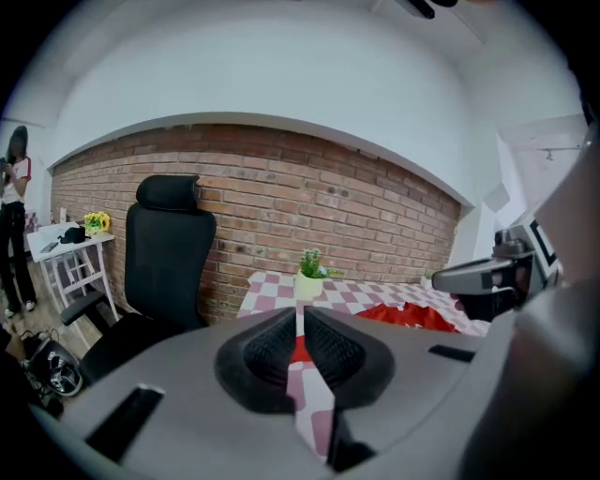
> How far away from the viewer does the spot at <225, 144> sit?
55.3 cm
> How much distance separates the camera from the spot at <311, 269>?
52.5 cm
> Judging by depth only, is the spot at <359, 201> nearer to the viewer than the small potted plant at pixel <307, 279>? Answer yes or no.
no
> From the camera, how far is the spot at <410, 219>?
72.7 cm
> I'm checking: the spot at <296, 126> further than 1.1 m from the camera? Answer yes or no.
no
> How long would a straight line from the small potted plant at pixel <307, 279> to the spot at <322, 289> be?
12.9 cm
